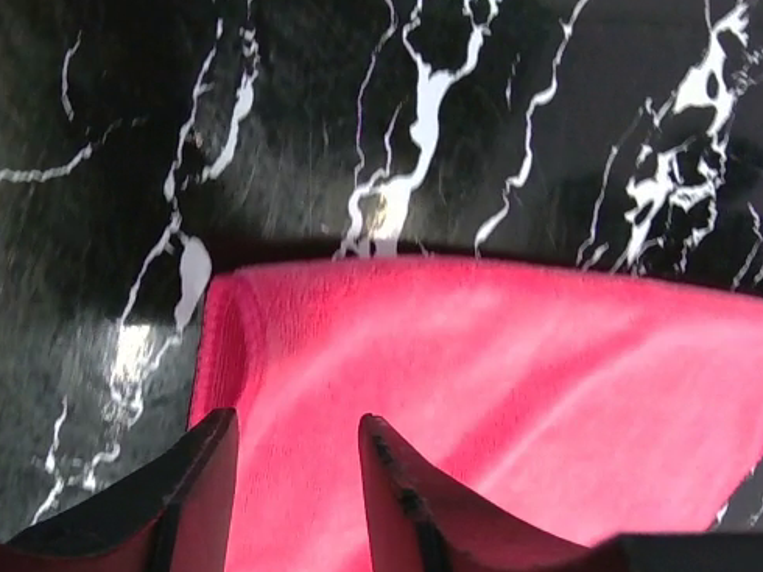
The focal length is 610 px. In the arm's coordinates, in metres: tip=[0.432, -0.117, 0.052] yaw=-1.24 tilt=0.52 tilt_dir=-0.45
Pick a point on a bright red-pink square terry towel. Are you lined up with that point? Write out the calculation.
Bright red-pink square terry towel: pixel (606, 406)
Going straight down, the gripper lands at: (259, 368)
Gap right in the picture: about 0.143 m
Gap up in the picture: about -0.046 m
Picture right, in the arm's axes = (cos(yaw), sin(yaw)) = (cos(-1.24), sin(-1.24)) = (0.325, -0.946)
Picture up, in the arm's axes = (-sin(yaw), cos(yaw)) = (0.946, 0.325)
Move = gap right * picture right + gap up * picture up = 0.143 * (0.325, -0.946) + (-0.046) * (0.946, 0.325) = (0.003, -0.150) m
New position = tip + move = (0.432, -0.117) + (0.003, -0.150) = (0.435, -0.267) m
Distance to move = sqrt(0.003^2 + (-0.150)^2) = 0.150 m
Lined up (within 0.02 m)? 0.150 >= 0.02, so no
